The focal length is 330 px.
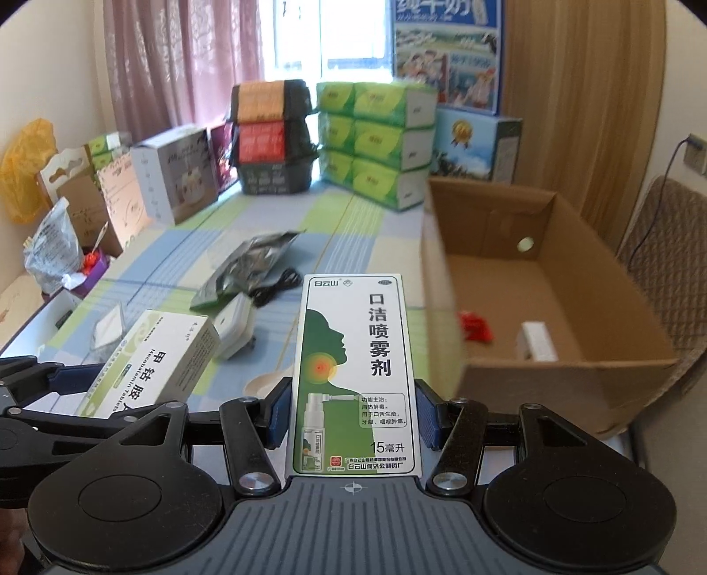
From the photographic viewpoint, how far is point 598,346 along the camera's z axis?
0.311 m

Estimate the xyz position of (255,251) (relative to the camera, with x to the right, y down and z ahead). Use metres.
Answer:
(-0.138, -0.077, 0.450)

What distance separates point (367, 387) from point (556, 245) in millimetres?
445

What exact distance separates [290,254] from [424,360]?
28.2 centimetres

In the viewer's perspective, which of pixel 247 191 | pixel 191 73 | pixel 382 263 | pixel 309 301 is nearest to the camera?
pixel 309 301

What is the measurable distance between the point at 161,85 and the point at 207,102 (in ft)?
1.065

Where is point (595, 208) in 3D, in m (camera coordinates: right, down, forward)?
(0.685, -0.274, 0.719)

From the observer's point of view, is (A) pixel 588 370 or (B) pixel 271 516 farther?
(A) pixel 588 370

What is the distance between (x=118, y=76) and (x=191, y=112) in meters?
0.644

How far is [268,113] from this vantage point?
0.575 meters

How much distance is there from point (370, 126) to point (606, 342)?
1.765 ft

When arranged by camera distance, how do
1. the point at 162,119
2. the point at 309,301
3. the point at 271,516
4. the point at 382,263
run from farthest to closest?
1. the point at 162,119
2. the point at 382,263
3. the point at 309,301
4. the point at 271,516

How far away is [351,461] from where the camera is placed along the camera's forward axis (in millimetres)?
109

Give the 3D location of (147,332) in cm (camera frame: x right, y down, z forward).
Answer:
(-14.6, 1.9, 20.3)

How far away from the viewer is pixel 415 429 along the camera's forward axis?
117 millimetres

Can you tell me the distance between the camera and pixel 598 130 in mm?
576

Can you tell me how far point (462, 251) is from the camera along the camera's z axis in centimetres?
50.8

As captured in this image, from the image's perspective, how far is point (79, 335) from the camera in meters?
0.383

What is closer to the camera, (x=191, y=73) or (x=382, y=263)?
(x=382, y=263)

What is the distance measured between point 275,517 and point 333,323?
10.7 centimetres

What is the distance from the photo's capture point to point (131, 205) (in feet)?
3.769

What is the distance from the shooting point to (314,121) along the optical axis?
2.266ft

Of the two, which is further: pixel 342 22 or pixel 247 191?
pixel 342 22
